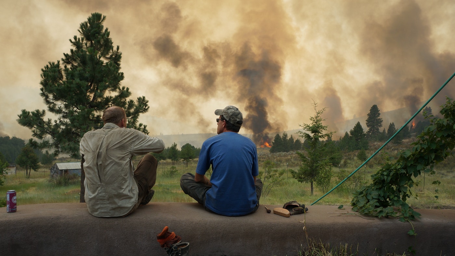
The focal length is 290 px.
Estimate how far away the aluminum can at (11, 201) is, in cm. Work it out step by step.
Opposite edges: (11, 190), (11, 212)
Physical size ≈ 25.7 cm
Apparent size = 212 − 190 = 22 px
Depth = focal length × physical size ÷ apparent size = 290 × 25.7 ÷ 22 = 338.8 cm
